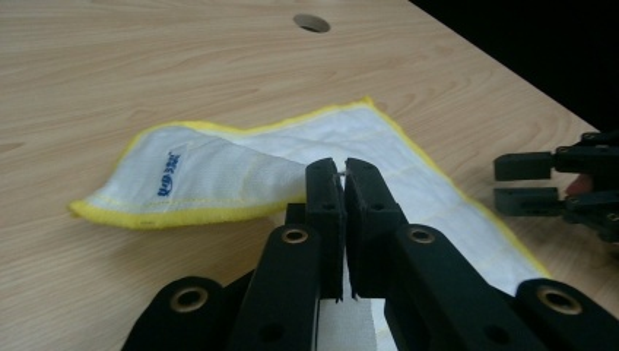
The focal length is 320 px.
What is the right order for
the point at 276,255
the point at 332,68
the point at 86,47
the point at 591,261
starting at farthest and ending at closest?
the point at 332,68, the point at 86,47, the point at 591,261, the point at 276,255

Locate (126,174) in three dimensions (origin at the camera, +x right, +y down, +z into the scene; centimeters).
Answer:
(-10.6, 0.0, 18.4)

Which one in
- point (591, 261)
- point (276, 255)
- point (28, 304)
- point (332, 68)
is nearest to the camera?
point (276, 255)

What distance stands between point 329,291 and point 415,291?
0.025 m

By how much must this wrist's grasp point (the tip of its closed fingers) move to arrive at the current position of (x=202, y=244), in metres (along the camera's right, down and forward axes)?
(-0.073, 0.035, 0.075)

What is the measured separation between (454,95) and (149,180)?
34.4 cm

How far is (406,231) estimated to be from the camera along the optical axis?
0.242 ft

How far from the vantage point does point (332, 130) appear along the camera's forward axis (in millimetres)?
280

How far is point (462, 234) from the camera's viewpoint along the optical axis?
239 mm

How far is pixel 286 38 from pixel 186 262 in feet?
0.935

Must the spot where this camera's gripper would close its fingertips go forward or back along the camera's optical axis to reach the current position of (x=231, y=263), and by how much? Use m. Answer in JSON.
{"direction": "forward", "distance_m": 0.071}

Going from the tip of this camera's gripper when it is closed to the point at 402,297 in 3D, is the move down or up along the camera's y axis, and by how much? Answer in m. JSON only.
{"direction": "down", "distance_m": 0.021}

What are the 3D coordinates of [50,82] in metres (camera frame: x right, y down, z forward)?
(-0.198, -0.071, 0.241)

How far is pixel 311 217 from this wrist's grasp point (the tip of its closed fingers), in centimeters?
3.5

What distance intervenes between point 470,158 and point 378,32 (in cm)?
23.3

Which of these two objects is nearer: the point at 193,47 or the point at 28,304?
the point at 28,304

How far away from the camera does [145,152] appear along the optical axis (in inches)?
7.46

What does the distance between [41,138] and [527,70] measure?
2.316ft

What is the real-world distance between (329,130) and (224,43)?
156mm

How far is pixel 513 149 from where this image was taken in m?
0.330

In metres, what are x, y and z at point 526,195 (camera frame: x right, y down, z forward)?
(0.156, 0.014, 0.223)

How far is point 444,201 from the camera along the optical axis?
0.258 m

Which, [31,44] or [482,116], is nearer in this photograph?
[31,44]

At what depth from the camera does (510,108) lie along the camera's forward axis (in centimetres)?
38.7

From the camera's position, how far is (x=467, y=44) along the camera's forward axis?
489 mm

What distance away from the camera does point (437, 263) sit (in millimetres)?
63

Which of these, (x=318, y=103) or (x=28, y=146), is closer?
(x=28, y=146)
